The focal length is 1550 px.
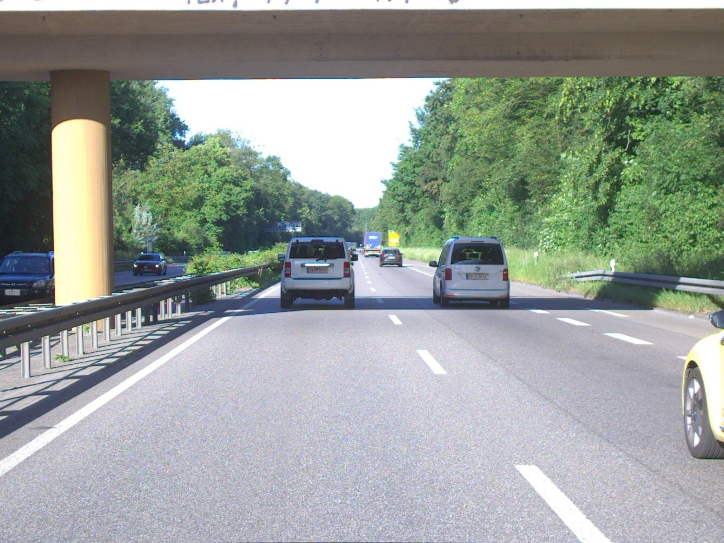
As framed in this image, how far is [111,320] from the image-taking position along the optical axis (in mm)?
23980

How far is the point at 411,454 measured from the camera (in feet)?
37.8

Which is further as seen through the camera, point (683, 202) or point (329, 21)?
point (683, 202)

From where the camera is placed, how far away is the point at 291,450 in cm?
1157

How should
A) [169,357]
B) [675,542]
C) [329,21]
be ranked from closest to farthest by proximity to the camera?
[675,542] → [169,357] → [329,21]

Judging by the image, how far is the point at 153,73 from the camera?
97.6ft

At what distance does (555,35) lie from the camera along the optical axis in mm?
27958

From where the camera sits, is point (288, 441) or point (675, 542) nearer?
point (675, 542)

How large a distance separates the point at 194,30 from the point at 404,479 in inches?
720

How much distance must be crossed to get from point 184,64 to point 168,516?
20.0m

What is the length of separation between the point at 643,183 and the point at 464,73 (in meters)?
32.0

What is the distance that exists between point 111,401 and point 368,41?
556 inches

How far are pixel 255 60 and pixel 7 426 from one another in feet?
51.0

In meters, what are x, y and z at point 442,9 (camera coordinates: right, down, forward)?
(1.36, -4.37, 26.03)

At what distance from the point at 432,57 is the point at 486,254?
36.2 feet

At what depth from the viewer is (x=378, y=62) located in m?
28.0

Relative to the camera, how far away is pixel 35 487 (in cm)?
970

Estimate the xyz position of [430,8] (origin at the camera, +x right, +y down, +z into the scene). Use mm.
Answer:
(1138, -4353, 25886)

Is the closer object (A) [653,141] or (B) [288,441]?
(B) [288,441]

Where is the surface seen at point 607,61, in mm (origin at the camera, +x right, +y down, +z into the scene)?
(4465, -3807, 28337)

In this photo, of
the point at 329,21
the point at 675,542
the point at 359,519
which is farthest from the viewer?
the point at 329,21

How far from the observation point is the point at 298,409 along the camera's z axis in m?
14.4

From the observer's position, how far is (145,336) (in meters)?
25.7
